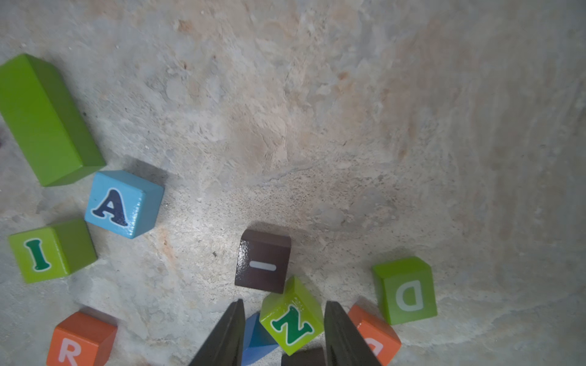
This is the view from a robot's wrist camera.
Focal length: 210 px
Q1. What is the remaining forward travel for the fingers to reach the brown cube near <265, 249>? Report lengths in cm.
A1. Something like 3 centimeters.

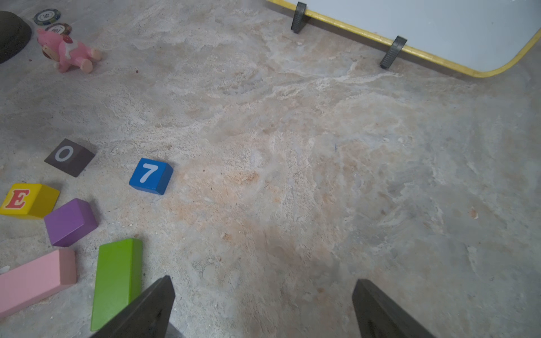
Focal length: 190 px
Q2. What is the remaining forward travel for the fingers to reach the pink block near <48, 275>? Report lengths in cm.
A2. Something like 5 centimeters.

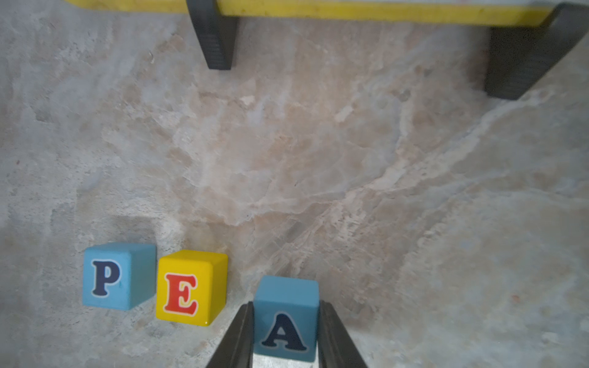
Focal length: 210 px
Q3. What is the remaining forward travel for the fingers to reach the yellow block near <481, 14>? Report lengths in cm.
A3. Something like 4 centimeters.

